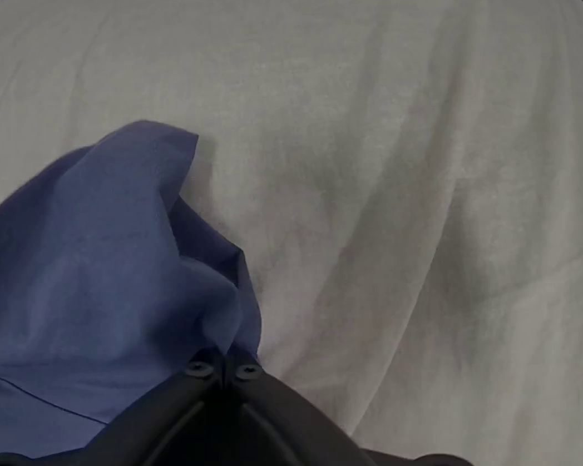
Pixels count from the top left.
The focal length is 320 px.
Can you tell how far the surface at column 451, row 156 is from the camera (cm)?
About 15.8 cm

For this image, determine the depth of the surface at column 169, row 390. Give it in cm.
About 7.7 cm

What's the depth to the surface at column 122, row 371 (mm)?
About 117 mm

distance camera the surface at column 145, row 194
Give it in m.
About 0.114 m

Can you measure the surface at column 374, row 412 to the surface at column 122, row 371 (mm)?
About 108 mm

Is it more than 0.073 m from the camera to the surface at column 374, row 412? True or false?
True

